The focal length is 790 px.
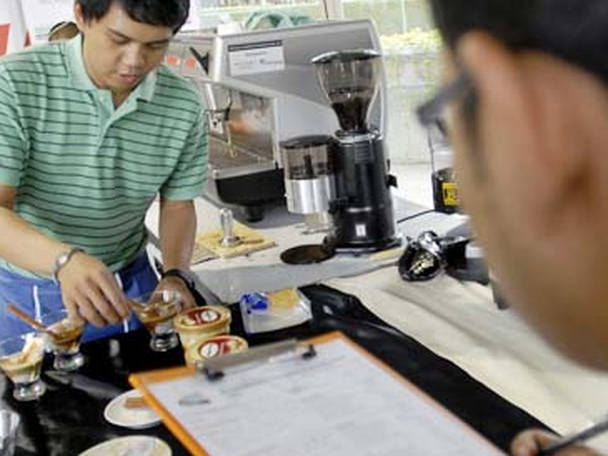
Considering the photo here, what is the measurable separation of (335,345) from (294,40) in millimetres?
1245

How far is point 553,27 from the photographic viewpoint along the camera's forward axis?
0.34 metres

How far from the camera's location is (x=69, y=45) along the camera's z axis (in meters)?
1.89

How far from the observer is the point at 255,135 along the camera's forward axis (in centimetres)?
246

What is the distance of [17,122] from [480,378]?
45.5 inches

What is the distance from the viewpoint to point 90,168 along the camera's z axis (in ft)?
6.18

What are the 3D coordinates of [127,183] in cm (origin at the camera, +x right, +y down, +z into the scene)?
(-43, -11, 196)

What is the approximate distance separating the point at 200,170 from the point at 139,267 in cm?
30

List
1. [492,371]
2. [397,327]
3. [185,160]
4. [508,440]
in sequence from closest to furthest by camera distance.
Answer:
[508,440], [492,371], [397,327], [185,160]

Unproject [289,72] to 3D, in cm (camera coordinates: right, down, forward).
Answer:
(-4, -43, 222)

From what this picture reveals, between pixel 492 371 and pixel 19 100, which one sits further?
pixel 19 100

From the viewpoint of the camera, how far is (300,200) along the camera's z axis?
76.3 inches

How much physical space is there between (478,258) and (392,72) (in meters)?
2.76

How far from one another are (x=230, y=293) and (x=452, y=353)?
697 mm

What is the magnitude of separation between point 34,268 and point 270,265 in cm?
55

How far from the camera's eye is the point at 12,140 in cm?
176

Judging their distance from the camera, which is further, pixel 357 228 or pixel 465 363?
pixel 357 228

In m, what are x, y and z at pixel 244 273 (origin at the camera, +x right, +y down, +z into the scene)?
(-0.14, 0.11, 1.93)

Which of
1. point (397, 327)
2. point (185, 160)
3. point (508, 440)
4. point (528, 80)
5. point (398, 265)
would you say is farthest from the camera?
point (185, 160)

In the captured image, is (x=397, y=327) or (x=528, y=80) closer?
(x=528, y=80)

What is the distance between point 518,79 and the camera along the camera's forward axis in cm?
37

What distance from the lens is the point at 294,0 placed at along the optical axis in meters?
4.31

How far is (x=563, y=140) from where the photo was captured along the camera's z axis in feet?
1.19
